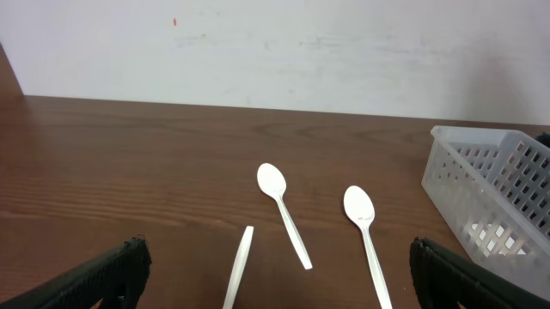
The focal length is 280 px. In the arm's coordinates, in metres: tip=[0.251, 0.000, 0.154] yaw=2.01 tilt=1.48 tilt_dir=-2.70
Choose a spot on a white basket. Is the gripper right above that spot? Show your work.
White basket: at (503, 175)
Spot straight below the gripper: below the picture
Error right in the picture ≈ 0.326 m
Error up in the picture ≈ 0.254 m
Picture right, in the arm's axes = (cos(yaw), sin(yaw)) = (cos(2.01), sin(2.01)) = (-0.425, 0.905)
Picture up, in the arm's axes = (-sin(yaw), cos(yaw)) = (-0.905, -0.425)
Move = error right · picture right + error up · picture up = 0.326 · (-0.425, 0.905) + 0.254 · (-0.905, -0.425) = (-0.368, 0.187) m
Target = tip + move = (0.251, 0.000) + (-0.368, 0.187) = (-0.117, 0.187) m
Distance to move = √((-0.368)² + 0.187²) = 0.413 m
Lined up (within 0.02 m)? 0.413 ≥ 0.02, so no
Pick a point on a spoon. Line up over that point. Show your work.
Spoon: at (357, 204)
Spot straight below the gripper: below the picture
Error right in the picture ≈ 0.114 m
Error up in the picture ≈ 0.206 m
Picture right, in the arm's axes = (cos(yaw), sin(yaw)) = (cos(2.01), sin(2.01)) = (-0.425, 0.905)
Picture up, in the arm's axes = (-sin(yaw), cos(yaw)) = (-0.905, -0.425)
Move = error right · picture right + error up · picture up = 0.114 · (-0.425, 0.905) + 0.206 · (-0.905, -0.425) = (-0.235, 0.016) m
Target = tip + move = (0.251, 0.000) + (-0.235, 0.016) = (0.016, 0.016) m
Distance to move = √((-0.235)² + 0.016²) = 0.236 m
Lined up to begin with (within 0.02 m)? 0.236 ≥ 0.02, so no
